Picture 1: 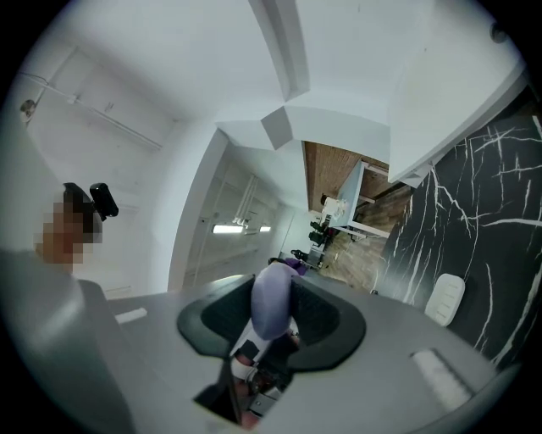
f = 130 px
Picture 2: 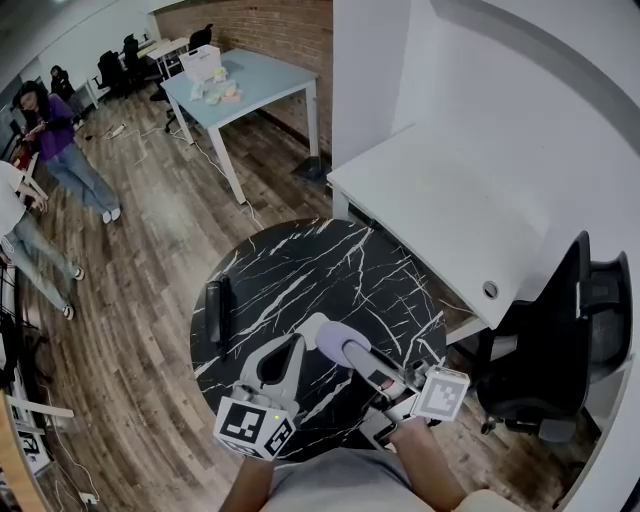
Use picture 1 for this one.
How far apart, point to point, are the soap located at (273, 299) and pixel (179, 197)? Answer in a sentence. In the real scene, the soap located at (273, 299) and pixel (179, 197) are separated by 1.326 m, point to point.
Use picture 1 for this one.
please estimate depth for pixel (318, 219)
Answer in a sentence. Along the camera's viewing axis, pixel (318, 219) is 5.014 m out.
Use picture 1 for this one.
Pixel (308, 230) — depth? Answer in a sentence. The range from the camera to pixel (308, 230) is 5.097 m.
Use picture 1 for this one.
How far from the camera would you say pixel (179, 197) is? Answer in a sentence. Seen from the camera, pixel (179, 197) lies at a depth of 1.041 m.
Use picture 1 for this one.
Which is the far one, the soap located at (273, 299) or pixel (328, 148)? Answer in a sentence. Checking the soap located at (273, 299) against pixel (328, 148), the farther from the camera turns out to be pixel (328, 148).
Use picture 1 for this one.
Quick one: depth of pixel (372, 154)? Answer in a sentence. Looking through the camera, pixel (372, 154) is about 0.854 m away.
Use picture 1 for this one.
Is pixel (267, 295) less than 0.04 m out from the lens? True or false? false
